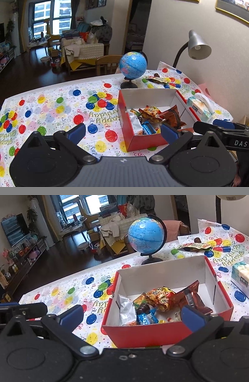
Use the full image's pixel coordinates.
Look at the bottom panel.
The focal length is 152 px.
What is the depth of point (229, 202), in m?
0.691
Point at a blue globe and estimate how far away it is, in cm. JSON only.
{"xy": [146, 235], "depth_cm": 51.4}
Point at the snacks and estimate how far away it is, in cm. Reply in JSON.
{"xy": [156, 301], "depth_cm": 38.9}
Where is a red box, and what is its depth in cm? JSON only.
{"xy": [156, 334], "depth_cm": 30.0}
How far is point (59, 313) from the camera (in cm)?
53.6
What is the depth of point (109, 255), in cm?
259.3
